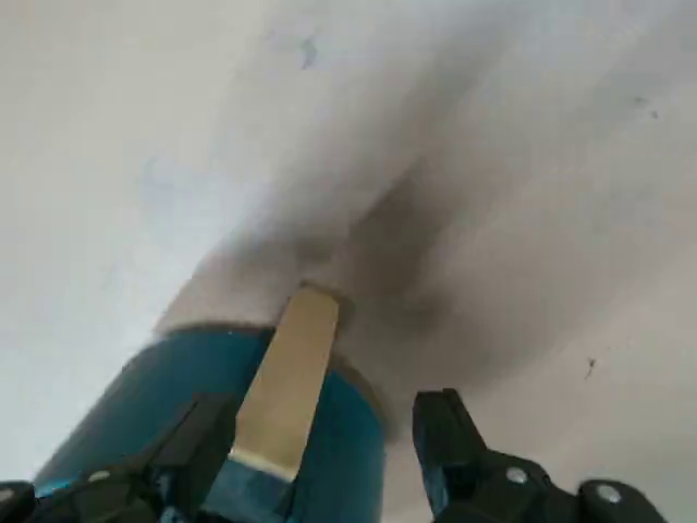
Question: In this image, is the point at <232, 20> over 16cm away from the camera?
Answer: yes

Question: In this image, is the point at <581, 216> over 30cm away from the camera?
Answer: no

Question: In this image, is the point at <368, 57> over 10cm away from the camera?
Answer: yes

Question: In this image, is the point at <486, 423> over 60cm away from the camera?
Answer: no

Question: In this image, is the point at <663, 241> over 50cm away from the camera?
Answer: no

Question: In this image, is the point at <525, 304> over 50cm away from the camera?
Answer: no

